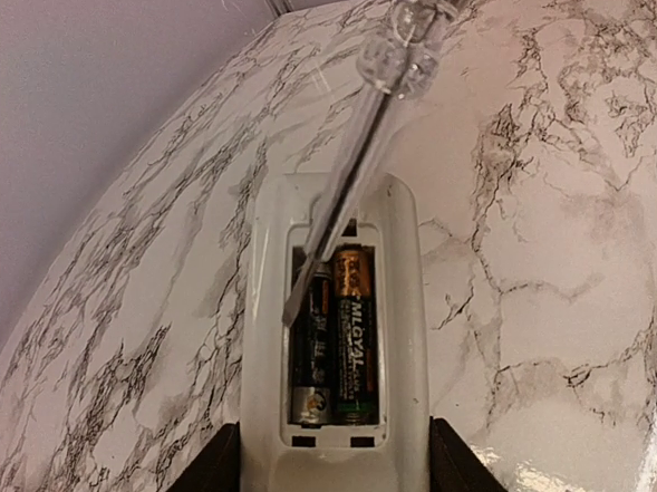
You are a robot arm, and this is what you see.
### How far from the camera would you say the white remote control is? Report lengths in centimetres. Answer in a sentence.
The camera sees the white remote control at a depth of 9.4 cm.

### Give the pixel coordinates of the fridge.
I can't find the fridge in this picture.

